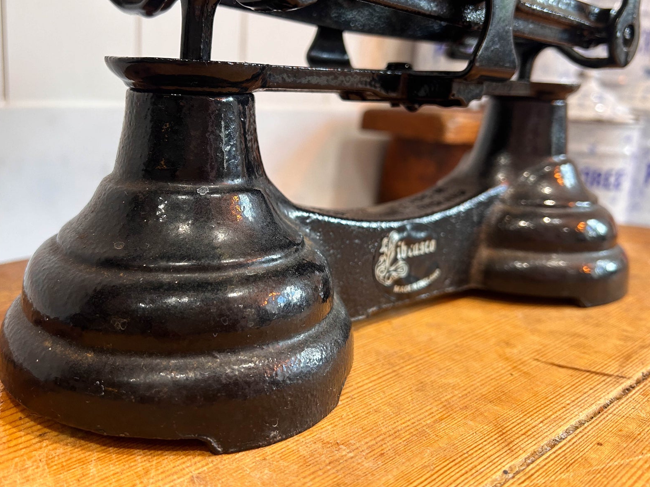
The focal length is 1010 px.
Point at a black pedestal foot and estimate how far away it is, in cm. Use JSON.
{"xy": [180, 295], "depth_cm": 34.2}
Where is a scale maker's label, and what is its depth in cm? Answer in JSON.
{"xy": [406, 261], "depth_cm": 43.9}
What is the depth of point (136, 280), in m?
0.344
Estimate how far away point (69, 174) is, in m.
0.533
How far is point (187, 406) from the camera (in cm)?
33.9
